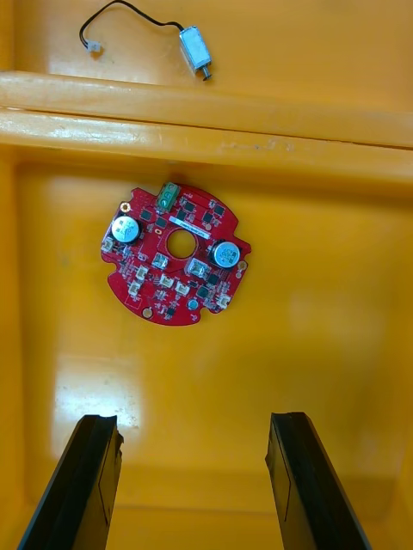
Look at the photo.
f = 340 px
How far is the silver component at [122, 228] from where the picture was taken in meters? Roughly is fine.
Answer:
Roughly 0.20 metres
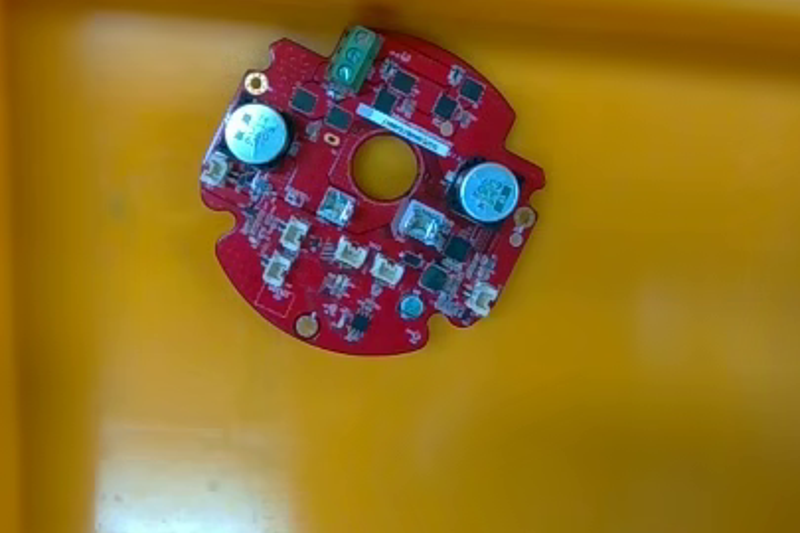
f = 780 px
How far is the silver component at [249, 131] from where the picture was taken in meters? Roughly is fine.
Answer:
Roughly 0.20 metres
